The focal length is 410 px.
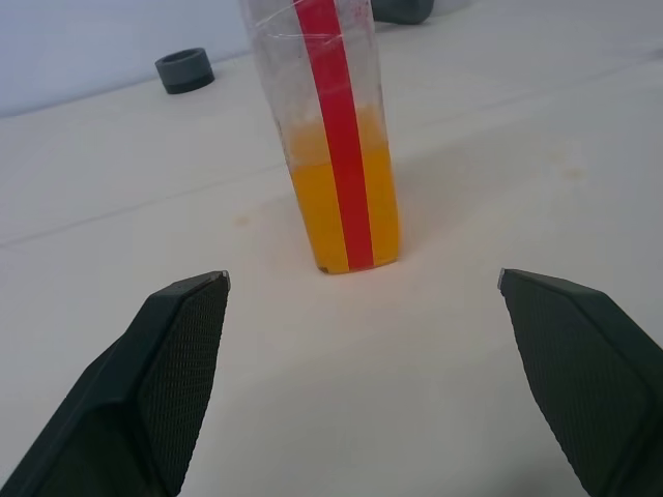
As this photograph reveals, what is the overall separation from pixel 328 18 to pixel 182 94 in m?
0.40

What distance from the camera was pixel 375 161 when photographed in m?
0.16

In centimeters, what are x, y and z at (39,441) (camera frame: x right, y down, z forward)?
(-4.1, 2.7, 5.7)

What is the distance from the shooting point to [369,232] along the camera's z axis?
7.13 inches

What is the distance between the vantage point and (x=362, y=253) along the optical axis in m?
0.19

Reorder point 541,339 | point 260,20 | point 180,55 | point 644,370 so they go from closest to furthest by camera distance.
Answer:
point 644,370 < point 541,339 < point 260,20 < point 180,55

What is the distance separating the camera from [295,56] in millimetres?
142

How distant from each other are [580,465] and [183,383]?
0.230 feet

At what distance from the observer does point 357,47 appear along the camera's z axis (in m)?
0.14

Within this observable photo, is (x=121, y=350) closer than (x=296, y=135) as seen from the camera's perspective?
Yes

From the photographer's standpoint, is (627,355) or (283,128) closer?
(627,355)

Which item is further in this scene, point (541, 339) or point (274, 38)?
point (274, 38)

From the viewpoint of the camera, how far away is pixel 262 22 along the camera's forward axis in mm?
135

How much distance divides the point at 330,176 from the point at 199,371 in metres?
0.10

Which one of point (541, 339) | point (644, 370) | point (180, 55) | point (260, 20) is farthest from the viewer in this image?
point (180, 55)

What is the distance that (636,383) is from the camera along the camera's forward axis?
60 millimetres

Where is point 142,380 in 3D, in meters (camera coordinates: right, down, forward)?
(-0.028, 0.020, 0.061)

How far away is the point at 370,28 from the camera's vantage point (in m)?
0.14

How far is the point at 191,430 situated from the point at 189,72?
488 millimetres

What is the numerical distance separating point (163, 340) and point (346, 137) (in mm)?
112

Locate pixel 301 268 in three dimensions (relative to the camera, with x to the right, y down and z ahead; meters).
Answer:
(-0.015, 0.011, 0.195)

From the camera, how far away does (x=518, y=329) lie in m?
0.10
